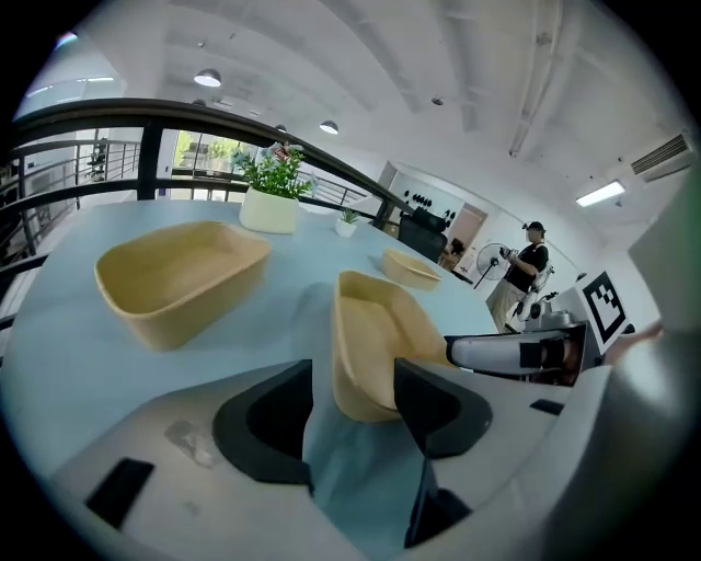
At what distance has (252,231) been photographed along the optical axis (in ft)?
0.962

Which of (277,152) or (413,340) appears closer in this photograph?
(413,340)

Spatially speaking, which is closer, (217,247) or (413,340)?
(413,340)

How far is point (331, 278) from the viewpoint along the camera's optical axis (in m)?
0.265

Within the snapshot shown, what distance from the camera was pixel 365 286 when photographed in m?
0.226

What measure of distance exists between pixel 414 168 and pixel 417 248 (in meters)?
3.527

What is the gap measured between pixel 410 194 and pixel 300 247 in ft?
20.567

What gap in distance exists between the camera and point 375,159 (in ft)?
13.793

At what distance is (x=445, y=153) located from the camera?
313.1 centimetres

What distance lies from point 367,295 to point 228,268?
0.183m

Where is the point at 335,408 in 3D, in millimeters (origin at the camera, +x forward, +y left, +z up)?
(106, 14, -97)

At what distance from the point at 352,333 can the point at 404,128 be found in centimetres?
540.4

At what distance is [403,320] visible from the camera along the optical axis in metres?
0.199

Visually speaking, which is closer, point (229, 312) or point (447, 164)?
point (229, 312)

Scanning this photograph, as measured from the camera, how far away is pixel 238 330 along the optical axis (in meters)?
0.125

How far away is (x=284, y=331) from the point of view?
14.8cm

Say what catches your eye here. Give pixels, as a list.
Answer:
- person [525, 275]

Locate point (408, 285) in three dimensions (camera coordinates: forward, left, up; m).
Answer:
(0.371, -0.123, -0.012)
